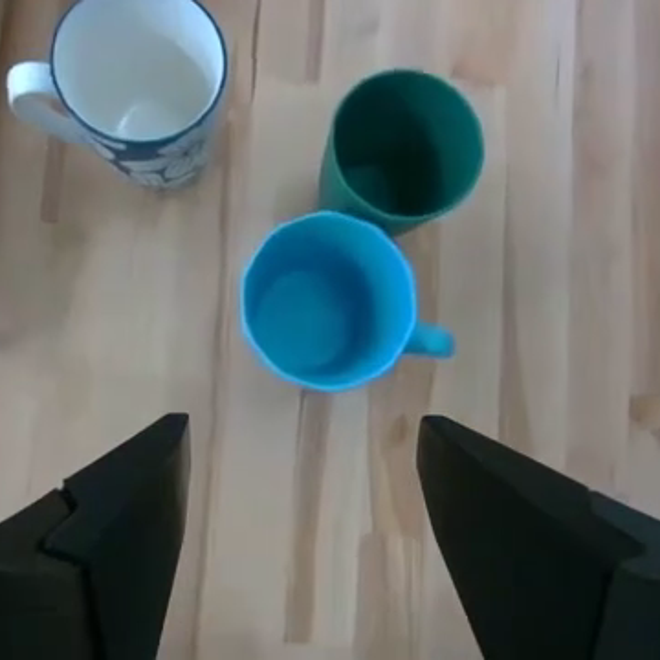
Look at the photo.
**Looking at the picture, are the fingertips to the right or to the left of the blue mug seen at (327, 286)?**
left

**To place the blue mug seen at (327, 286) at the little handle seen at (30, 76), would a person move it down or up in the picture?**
up

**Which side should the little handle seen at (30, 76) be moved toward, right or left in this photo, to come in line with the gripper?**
right

